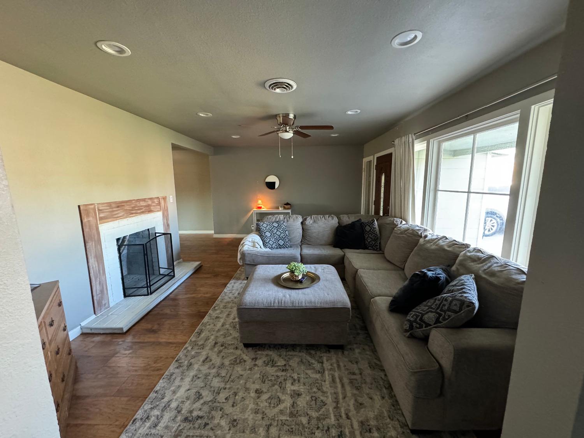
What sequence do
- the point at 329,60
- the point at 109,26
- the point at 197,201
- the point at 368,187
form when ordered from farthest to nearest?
the point at 197,201 → the point at 368,187 → the point at 329,60 → the point at 109,26

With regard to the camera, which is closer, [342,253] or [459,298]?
[459,298]

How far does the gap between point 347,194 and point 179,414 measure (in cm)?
527

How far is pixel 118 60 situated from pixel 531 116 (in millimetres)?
2992

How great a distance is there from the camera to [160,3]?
112 centimetres

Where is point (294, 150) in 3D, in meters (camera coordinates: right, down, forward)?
(0.05, -1.75, 5.70)

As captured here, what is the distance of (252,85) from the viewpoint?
2.07 m

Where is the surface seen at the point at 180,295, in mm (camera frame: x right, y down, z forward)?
(-1489, 1024, 3004)

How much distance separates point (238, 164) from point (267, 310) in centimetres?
464

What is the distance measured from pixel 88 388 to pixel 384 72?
3.32m

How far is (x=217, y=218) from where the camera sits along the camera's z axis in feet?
20.0

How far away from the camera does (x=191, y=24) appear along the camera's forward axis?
50.0 inches

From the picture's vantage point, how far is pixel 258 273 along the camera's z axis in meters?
2.50

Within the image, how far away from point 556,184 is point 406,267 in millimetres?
2021

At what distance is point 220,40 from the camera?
1417 millimetres

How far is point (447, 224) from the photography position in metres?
2.72

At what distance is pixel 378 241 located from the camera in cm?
341

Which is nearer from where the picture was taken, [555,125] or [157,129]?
[555,125]

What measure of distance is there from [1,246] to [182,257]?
4.39 metres

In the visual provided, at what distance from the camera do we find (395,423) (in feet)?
4.54

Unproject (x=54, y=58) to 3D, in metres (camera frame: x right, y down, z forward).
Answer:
(-1.68, -1.13, 1.59)

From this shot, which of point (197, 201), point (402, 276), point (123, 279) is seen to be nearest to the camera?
point (402, 276)

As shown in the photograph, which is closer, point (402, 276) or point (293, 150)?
point (402, 276)
